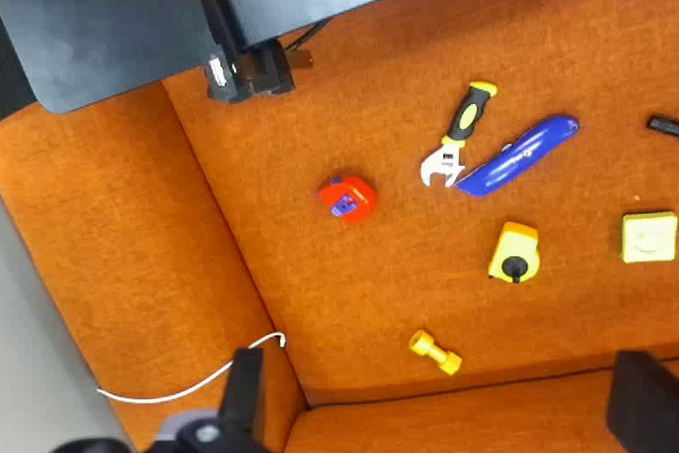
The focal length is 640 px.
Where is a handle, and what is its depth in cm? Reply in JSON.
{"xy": [483, 90], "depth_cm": 63.9}
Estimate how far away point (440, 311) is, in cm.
77.1
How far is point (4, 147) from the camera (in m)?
0.746
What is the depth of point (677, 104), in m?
0.610
